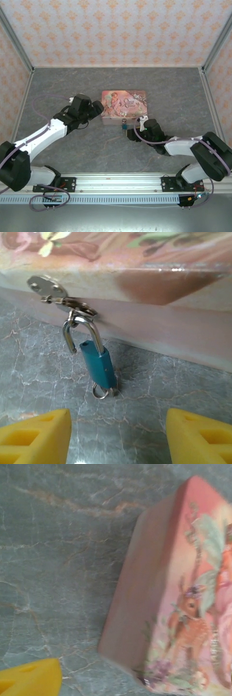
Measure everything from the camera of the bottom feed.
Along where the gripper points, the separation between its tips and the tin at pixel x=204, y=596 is 8.5 cm.
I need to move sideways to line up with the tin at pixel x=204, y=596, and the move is 4.8 cm right.
